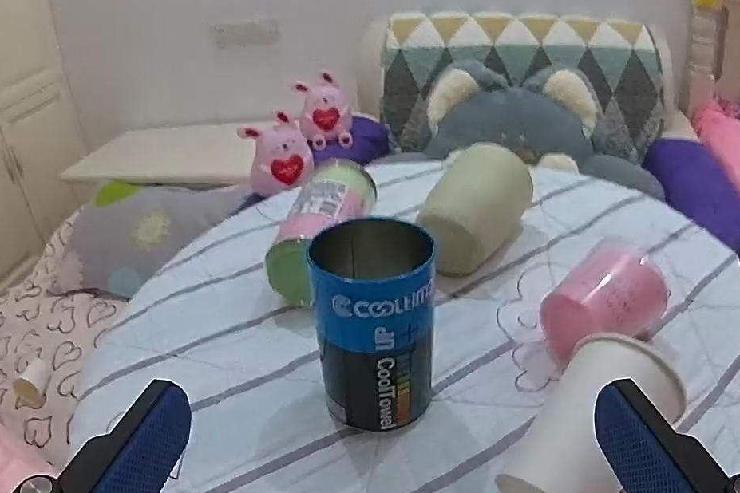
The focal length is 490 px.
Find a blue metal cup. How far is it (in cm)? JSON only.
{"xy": [389, 313], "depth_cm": 22.0}
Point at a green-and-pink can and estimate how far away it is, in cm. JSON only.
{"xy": [340, 191], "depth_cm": 38.7}
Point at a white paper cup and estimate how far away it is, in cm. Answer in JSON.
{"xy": [557, 479], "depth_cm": 17.9}
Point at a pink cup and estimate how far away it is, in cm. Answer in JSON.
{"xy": [615, 291], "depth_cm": 26.8}
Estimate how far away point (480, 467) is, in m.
0.24
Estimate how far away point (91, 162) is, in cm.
139.9
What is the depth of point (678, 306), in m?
0.32
